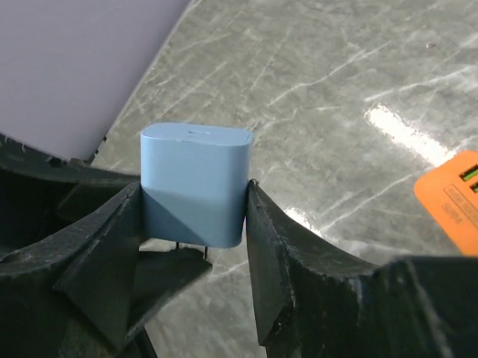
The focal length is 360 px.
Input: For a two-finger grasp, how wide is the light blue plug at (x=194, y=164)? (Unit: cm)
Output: around 3.9 cm
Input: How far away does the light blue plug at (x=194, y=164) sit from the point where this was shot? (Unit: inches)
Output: around 5.1 in
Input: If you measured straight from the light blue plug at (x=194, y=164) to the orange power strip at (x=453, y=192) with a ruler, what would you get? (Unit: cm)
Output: around 20.5 cm
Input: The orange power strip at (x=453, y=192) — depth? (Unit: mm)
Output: around 240 mm
